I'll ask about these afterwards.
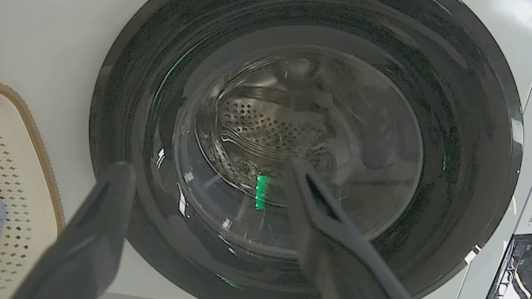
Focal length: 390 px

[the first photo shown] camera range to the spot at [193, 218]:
0.481m
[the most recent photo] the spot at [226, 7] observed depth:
0.314m
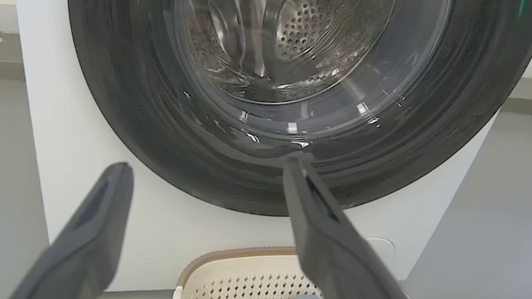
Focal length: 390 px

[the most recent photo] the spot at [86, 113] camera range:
0.367m
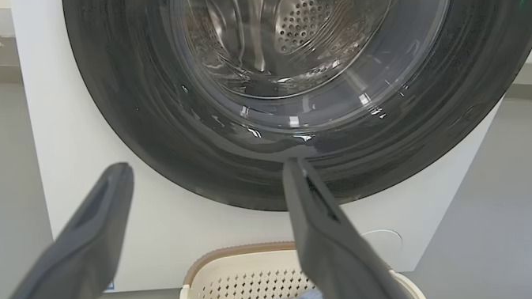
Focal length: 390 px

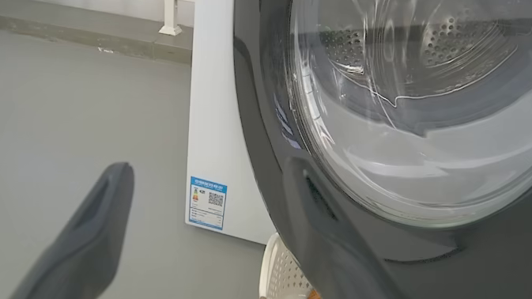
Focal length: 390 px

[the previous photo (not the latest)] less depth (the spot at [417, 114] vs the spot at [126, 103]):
the spot at [126, 103]
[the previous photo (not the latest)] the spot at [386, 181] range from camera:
0.451m
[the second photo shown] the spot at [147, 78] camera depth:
0.350m
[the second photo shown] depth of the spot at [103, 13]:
0.293m
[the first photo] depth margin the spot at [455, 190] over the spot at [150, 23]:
0.102m
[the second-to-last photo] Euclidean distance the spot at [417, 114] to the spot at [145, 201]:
0.316m
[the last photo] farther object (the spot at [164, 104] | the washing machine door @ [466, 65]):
the spot at [164, 104]
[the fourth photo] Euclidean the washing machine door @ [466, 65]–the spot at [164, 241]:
0.501m
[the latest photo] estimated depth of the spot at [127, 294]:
0.563m
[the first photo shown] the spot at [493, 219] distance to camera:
0.422m
